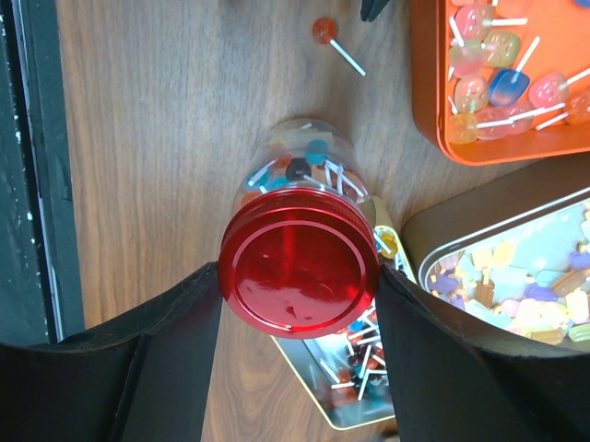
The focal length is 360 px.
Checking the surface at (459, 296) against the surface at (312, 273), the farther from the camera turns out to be the surface at (459, 296).
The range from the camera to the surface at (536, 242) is 287 mm.
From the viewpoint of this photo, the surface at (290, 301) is 142 mm away.
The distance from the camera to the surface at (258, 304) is 142 mm.
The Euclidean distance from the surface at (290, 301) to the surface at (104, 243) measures 229 mm.
